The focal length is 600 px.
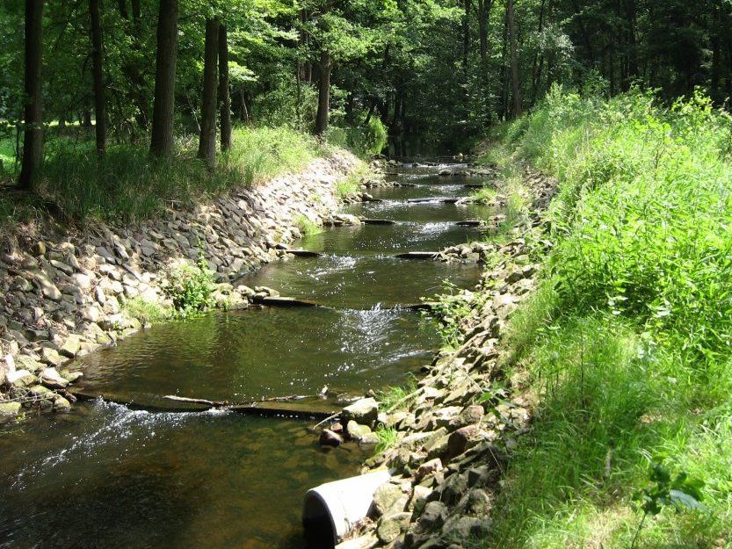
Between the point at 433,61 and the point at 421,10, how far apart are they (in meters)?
16.2

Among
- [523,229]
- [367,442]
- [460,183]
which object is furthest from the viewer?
[460,183]

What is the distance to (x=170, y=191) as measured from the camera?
10897 millimetres

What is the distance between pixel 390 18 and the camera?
74.8ft

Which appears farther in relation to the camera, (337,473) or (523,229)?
(523,229)

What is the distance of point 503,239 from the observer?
10.4 metres

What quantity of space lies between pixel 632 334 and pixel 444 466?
1.52 metres

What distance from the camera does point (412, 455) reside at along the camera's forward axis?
4199mm

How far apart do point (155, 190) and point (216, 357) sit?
4.55 metres

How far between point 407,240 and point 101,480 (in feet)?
30.8

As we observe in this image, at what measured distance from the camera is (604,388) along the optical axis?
133 inches

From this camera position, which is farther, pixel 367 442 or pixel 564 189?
pixel 564 189

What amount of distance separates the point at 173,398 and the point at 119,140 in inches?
415

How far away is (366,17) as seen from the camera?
2414cm

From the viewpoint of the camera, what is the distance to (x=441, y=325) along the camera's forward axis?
743cm

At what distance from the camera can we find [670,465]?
2782 mm

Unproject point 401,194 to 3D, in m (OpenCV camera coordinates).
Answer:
(1.21, -2.73, 20.32)

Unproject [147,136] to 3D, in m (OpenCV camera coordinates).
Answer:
(-5.21, -3.29, 14.34)

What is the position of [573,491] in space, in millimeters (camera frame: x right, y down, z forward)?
(1008, 1055, 2864)

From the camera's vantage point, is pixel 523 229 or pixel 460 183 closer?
pixel 523 229

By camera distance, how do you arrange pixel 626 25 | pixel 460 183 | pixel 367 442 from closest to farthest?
pixel 367 442, pixel 460 183, pixel 626 25

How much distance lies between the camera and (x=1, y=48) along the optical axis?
12.3m

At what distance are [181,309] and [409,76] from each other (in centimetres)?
3310
